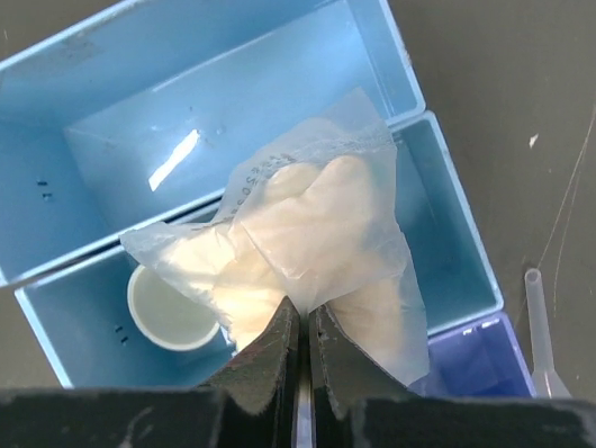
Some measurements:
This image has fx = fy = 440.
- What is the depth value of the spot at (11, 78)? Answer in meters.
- 0.168m
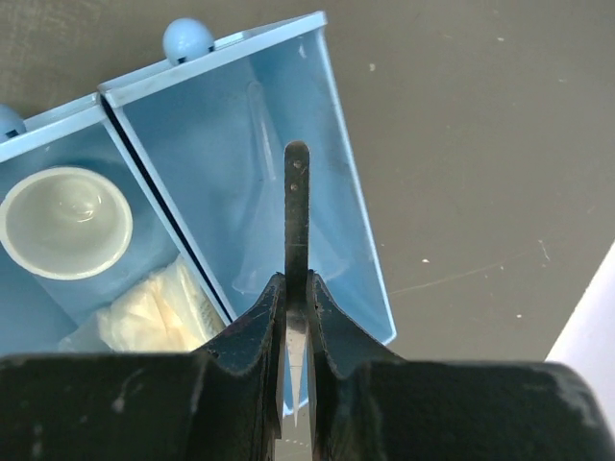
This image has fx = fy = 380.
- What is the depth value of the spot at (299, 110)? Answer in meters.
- 0.169m
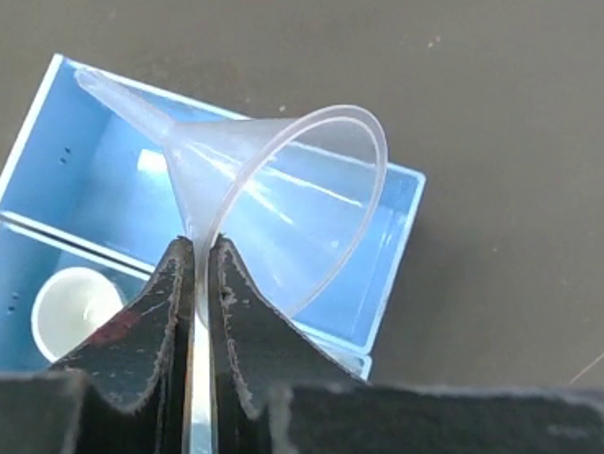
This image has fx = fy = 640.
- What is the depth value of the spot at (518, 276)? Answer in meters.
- 0.326m
